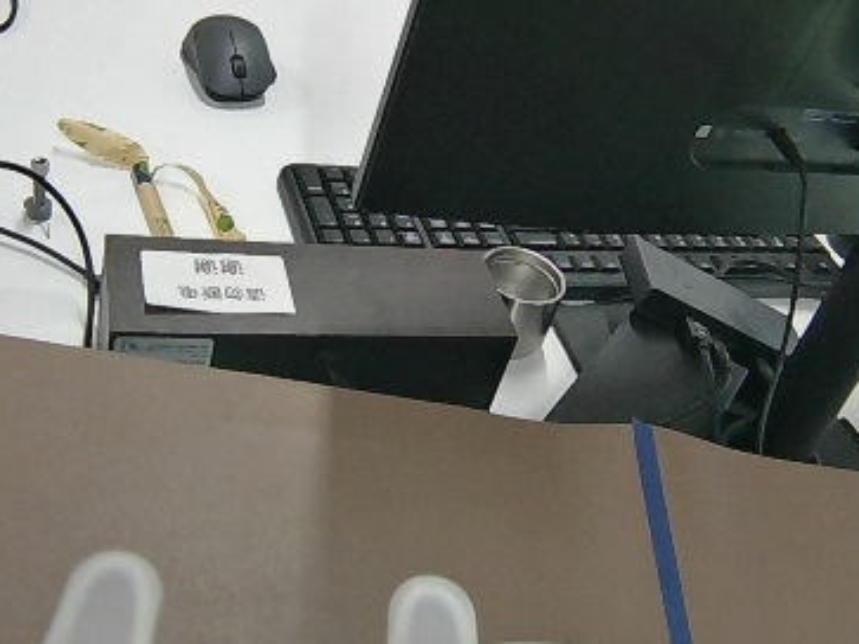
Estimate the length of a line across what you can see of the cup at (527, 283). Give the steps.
Physical span ≈ 6.3 cm
Endpoints: (517, 246), (543, 335)
Span in the image = √((543 − 517)² + (335 − 246)²) = 93 px
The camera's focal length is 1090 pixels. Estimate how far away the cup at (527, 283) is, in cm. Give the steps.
Distance = focal length × physical span / span in the image = 1090 × 6.3 / 93 = 73.8 cm
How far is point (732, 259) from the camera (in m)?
0.84
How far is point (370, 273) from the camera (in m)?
0.64
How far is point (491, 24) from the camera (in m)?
0.51
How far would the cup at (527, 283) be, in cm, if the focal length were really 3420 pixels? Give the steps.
Distance = focal length × physical span / span in the image = 3420 × 6.3 / 93 = 231.7 cm
